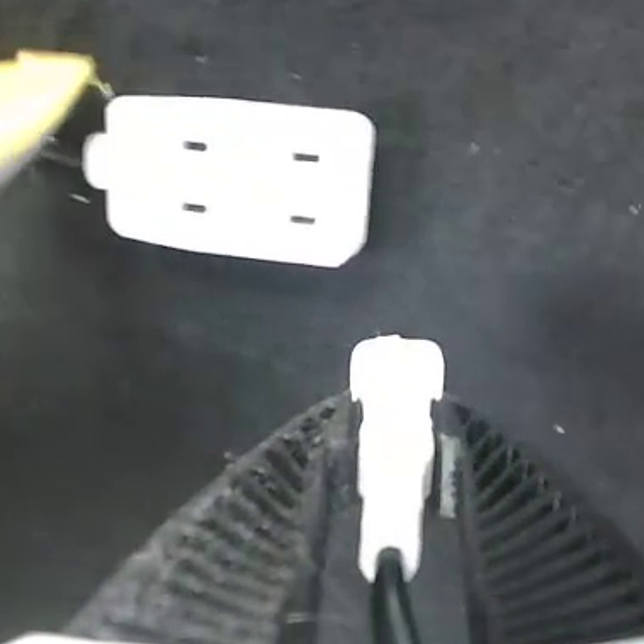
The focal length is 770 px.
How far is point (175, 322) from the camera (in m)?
0.17
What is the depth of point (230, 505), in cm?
10.1
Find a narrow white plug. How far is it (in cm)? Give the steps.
Pixel: (405, 451)
Opposite edges: (357, 459), (432, 459)
Apparent size = 432 - 357 = 75 px
True size: about 1.2 cm
Depth = focal length * true size / apparent size = 770 * 1.2 / 75 = 12.3 cm
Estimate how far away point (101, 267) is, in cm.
17.1
